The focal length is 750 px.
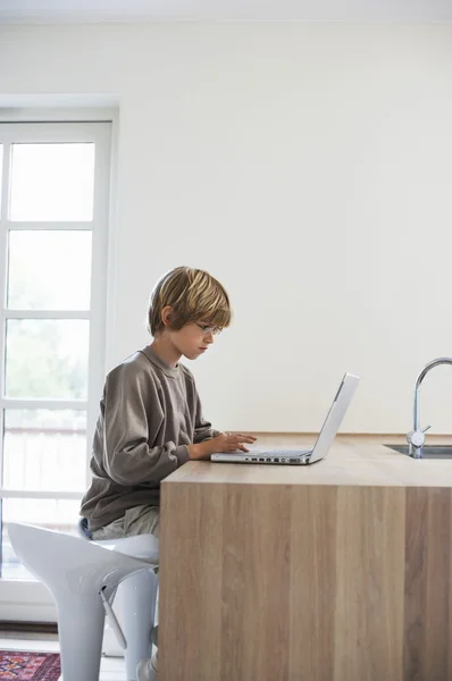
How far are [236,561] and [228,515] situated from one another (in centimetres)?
8

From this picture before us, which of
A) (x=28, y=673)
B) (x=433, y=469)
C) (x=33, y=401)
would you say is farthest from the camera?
(x=33, y=401)

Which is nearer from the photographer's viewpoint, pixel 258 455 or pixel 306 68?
pixel 258 455

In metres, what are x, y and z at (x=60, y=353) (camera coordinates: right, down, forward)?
(-0.61, 0.05, 2.77)

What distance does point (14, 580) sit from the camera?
272 centimetres

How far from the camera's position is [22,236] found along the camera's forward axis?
281 centimetres

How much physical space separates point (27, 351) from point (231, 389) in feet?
2.61

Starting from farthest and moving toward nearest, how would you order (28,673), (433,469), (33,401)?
(33,401) → (28,673) → (433,469)

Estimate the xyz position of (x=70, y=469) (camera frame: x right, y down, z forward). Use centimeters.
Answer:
(-57, 47, 275)

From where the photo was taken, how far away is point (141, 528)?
1580 mm

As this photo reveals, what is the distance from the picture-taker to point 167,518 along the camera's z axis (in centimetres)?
129

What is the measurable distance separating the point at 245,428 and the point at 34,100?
1.40 meters

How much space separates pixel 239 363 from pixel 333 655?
1.37m

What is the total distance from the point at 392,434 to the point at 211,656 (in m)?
1.38

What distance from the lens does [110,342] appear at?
2.65m

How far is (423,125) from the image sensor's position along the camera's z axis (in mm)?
2582

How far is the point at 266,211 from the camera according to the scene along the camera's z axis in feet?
8.46

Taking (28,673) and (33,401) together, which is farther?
(33,401)

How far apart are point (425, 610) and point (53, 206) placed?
207 cm

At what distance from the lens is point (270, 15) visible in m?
2.58

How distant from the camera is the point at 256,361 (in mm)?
2547

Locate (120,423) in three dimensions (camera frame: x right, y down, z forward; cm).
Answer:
(-22, 18, 158)
